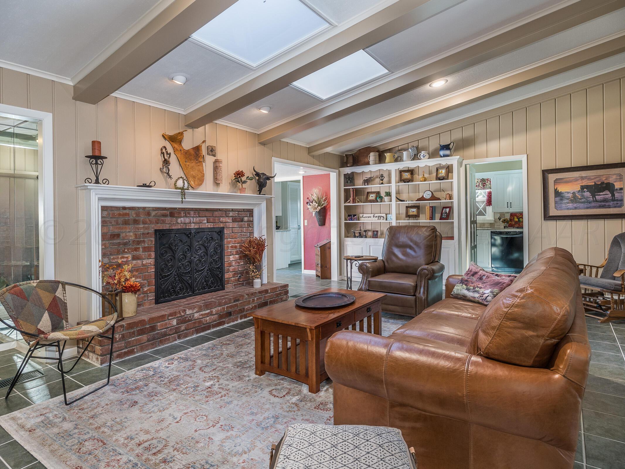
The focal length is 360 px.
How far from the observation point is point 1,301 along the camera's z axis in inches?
93.7

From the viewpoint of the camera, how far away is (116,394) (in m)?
2.45

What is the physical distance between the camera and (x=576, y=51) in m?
3.88

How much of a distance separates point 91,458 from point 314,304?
5.25ft

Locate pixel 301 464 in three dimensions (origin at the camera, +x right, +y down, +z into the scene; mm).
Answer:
(-30, 641, 1009)

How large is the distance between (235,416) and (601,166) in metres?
5.53

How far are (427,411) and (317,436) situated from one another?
54cm

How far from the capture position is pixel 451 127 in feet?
19.6

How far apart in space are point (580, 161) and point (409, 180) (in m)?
2.42

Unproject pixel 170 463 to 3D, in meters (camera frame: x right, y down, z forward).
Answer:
(-0.68, 1.10, 1.75)

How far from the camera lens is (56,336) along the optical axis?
2.35 m

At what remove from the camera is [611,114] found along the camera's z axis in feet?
15.6

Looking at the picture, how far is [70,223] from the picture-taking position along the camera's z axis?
10.7 ft

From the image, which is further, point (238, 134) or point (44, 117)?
point (238, 134)

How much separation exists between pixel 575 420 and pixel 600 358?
2.35m

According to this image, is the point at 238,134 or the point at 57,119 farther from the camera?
the point at 238,134

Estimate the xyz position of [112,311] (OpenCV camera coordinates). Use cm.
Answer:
(-182, 70, 331)

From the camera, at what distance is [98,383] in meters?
2.63

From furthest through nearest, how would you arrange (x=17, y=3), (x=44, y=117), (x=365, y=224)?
1. (x=365, y=224)
2. (x=44, y=117)
3. (x=17, y=3)

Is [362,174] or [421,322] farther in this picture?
[362,174]

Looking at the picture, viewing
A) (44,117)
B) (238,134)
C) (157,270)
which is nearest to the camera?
(44,117)

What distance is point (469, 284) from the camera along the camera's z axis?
10.3 ft

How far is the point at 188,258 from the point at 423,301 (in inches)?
107
